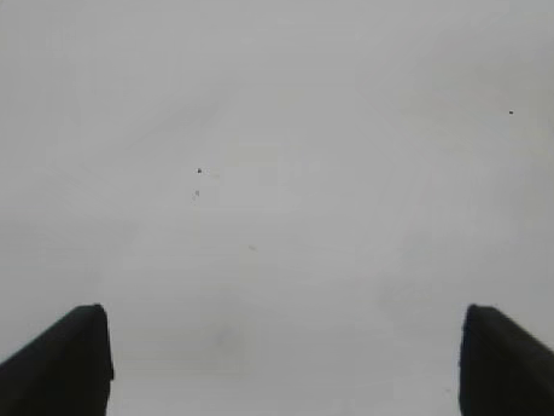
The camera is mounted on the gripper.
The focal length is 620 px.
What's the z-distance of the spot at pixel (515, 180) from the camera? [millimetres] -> 421 millimetres
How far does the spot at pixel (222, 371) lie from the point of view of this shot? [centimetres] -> 35 centimetres
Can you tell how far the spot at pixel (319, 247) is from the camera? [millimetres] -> 397 millimetres
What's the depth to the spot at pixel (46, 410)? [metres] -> 0.09 metres
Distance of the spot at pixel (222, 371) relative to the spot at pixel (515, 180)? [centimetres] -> 23 centimetres
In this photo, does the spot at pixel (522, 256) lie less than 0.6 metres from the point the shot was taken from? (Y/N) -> Y
